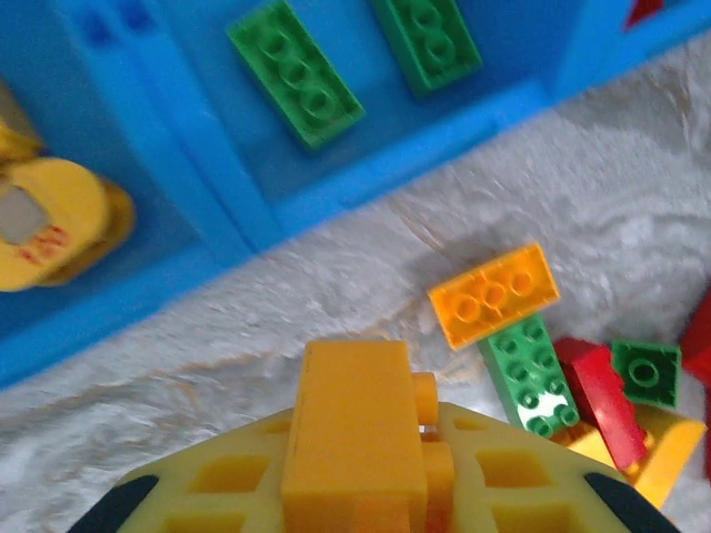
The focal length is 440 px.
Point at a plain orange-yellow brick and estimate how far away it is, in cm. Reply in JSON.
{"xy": [353, 452], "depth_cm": 6.4}
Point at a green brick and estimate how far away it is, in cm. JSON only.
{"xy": [294, 72], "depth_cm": 20.3}
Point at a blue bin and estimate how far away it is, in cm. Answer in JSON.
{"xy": [137, 89], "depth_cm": 10.9}
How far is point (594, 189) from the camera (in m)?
0.252
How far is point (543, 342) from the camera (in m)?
0.227
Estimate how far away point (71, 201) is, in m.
0.176
